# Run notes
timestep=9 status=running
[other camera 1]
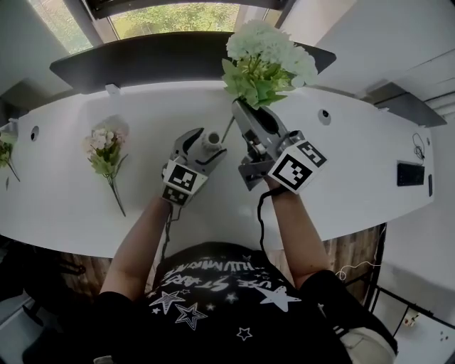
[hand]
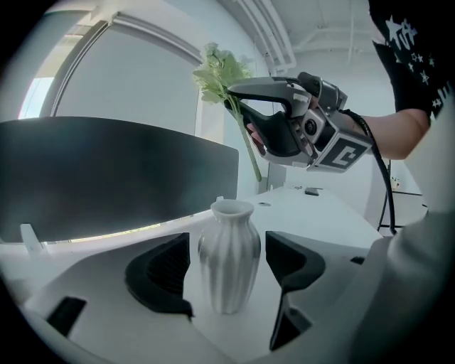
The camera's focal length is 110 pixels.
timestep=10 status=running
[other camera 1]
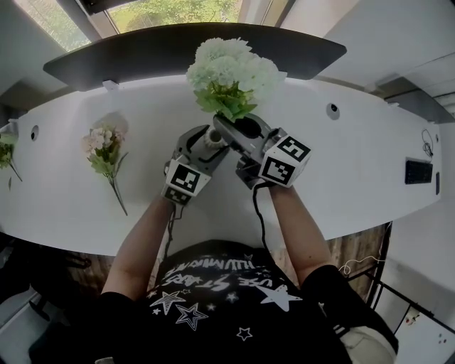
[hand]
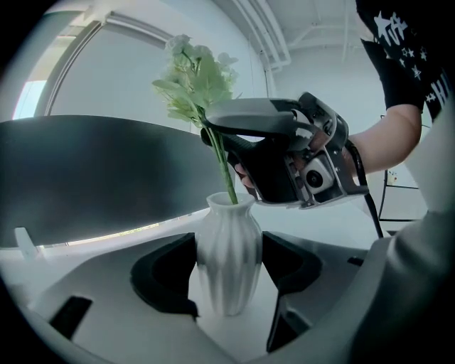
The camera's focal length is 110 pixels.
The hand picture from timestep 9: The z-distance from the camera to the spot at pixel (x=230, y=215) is 0.077 m.
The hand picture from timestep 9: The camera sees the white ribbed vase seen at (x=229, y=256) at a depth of 0.070 m.
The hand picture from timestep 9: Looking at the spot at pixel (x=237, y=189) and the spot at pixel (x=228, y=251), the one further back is the spot at pixel (x=237, y=189).
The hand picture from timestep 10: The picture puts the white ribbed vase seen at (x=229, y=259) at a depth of 0.060 m.
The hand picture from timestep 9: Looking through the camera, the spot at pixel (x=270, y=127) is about 0.124 m away.
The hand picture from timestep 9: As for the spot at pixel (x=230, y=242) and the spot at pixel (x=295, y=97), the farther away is the spot at pixel (x=295, y=97).
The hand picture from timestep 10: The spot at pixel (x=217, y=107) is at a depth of 0.077 m.
